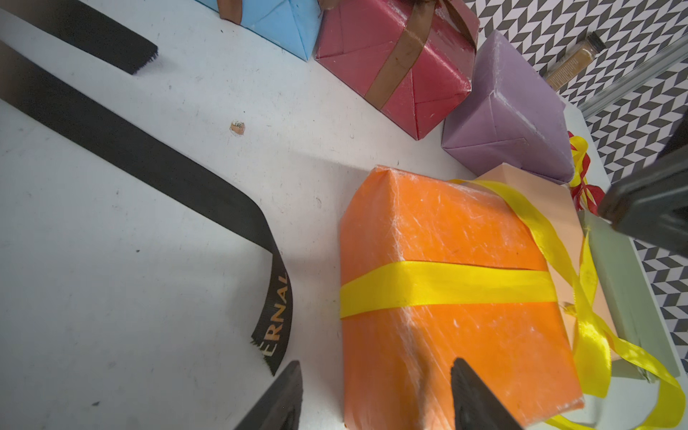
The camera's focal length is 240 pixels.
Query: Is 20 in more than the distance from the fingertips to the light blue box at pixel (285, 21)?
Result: Yes
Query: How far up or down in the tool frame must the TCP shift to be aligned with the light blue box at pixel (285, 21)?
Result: 5.5 in up
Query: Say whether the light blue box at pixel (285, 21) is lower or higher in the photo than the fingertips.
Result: Higher
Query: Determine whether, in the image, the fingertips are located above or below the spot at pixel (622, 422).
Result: Above
